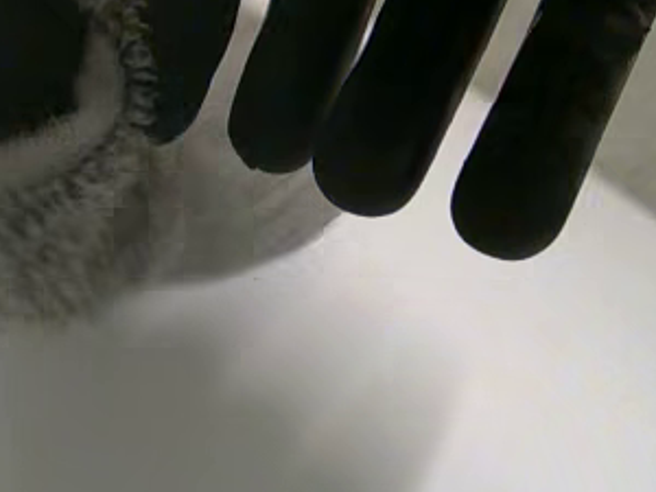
**Tell me the distance from the camera to the spot at <407, 477>. [millimeters]**
About 335 millimetres.

**Tell me if the spot at <517, 403> is nearer to the camera than 180 millimetres. Answer yes or no.**
No.

**The spot at <622, 256> nearer to the lens than the spot at <438, 318>? Answer yes or no.**
No.

**distance from camera to the spot at <580, 263>? [millimeters]**
About 511 millimetres.

**Using depth, how far is the spot at <438, 318> from the spot at <407, 477>? [millimeters]**
About 96 millimetres.

